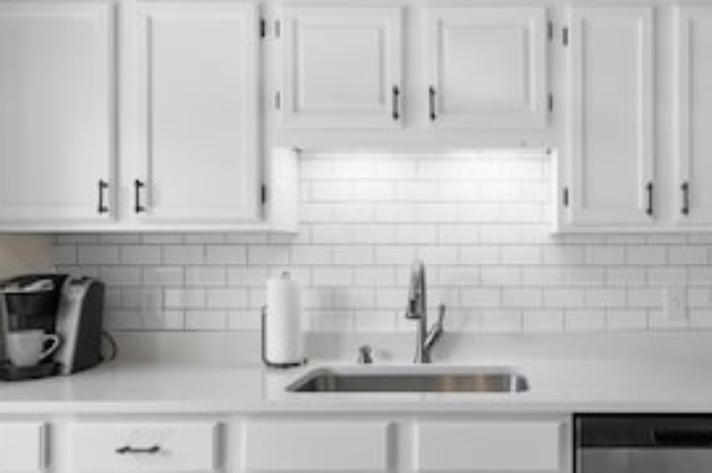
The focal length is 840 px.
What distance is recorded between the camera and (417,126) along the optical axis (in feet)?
9.02

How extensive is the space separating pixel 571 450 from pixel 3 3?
2302 millimetres

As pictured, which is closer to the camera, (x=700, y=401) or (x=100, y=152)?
(x=700, y=401)

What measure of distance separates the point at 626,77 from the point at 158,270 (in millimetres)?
1819

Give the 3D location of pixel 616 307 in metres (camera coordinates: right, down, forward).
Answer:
(0.96, 0.26, 2.97)

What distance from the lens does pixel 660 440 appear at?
224 centimetres

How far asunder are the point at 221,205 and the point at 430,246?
29.7 inches

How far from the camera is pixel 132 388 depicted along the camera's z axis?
105 inches

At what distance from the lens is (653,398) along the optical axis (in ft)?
7.40

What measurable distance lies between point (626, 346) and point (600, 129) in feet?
2.73

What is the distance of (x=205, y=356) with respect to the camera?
3.19 metres

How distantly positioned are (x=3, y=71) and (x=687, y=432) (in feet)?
7.99

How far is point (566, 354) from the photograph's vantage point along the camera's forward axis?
2989 mm

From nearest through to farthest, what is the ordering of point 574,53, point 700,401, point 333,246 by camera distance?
point 700,401 → point 574,53 → point 333,246

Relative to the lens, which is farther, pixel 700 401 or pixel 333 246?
pixel 333 246

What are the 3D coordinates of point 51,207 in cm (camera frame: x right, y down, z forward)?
(-97, -9, 294)

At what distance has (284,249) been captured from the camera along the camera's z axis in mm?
3162

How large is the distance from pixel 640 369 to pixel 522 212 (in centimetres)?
70

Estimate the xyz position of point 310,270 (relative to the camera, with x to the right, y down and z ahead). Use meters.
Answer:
(-0.15, 0.13, 3.15)

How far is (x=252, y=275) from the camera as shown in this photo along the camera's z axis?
319 centimetres

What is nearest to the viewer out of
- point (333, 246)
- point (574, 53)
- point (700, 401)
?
point (700, 401)

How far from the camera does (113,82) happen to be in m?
2.91
